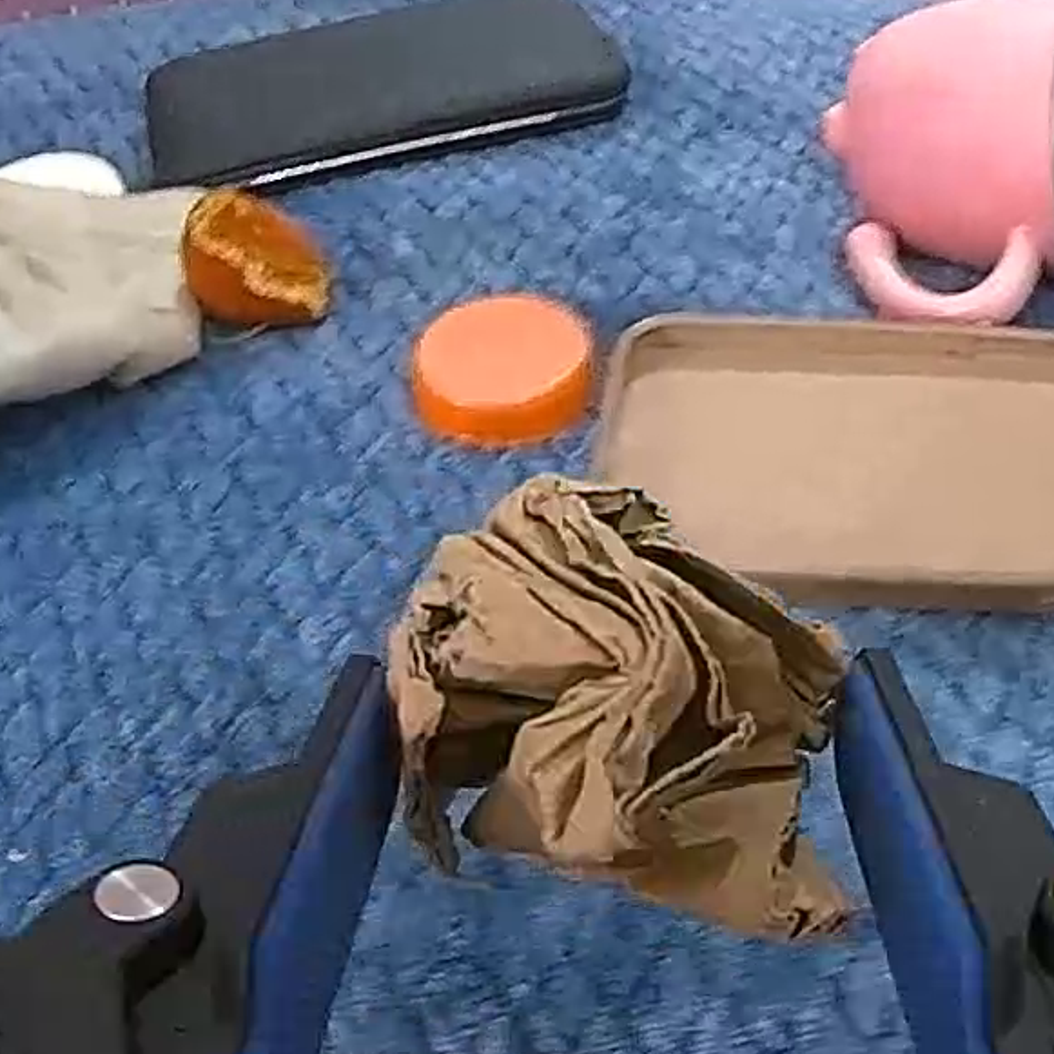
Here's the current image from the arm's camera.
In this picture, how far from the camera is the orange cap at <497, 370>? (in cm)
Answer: Somewhere near 23.8 centimetres.
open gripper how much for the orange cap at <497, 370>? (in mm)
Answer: 39 millimetres wide.
